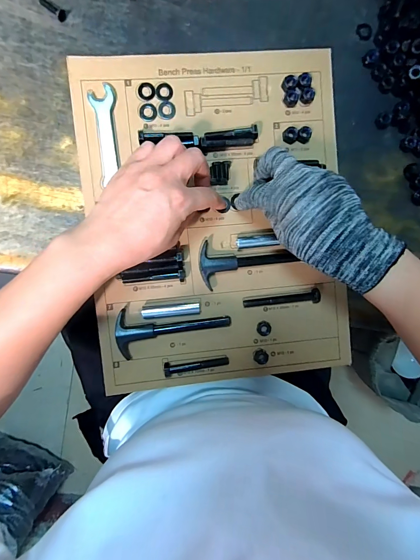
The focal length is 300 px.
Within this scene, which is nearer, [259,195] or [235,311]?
[259,195]

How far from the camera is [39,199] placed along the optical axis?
0.338 metres

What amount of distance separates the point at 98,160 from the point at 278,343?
0.300 m

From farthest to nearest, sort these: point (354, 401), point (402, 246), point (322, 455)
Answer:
point (354, 401) → point (402, 246) → point (322, 455)

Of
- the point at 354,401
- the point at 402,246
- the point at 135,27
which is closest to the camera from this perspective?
the point at 402,246

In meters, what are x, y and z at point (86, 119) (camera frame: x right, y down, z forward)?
(-0.137, -0.179, 0.332)

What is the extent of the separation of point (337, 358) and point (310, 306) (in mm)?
73

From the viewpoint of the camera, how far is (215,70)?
1.127 ft

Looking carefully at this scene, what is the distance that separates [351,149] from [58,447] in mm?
1247

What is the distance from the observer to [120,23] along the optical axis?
1.090ft

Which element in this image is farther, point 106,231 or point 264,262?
point 264,262

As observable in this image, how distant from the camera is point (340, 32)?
0.352 m

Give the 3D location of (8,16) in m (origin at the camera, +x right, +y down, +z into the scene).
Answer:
(-0.221, -0.288, 0.326)

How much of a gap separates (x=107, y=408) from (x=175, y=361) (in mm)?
187

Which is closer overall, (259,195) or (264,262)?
(259,195)

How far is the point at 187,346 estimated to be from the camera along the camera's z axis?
0.357 m

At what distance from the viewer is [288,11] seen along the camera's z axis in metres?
0.348

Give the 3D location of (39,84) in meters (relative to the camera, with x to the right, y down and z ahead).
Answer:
(-0.190, -0.218, 0.332)

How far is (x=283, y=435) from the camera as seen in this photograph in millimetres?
248

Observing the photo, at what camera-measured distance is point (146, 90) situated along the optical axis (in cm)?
33.6

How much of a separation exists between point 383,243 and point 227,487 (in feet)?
0.755

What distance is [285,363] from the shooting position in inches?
14.36

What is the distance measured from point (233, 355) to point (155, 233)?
18.1cm
